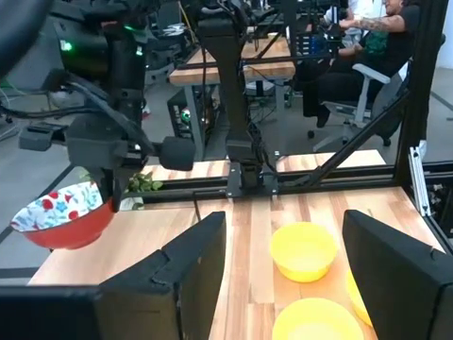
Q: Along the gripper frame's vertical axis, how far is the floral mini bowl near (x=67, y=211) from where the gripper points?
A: 0.138 meters down
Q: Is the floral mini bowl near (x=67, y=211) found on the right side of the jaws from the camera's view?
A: No
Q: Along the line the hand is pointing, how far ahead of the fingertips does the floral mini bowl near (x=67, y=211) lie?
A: 0.281 meters
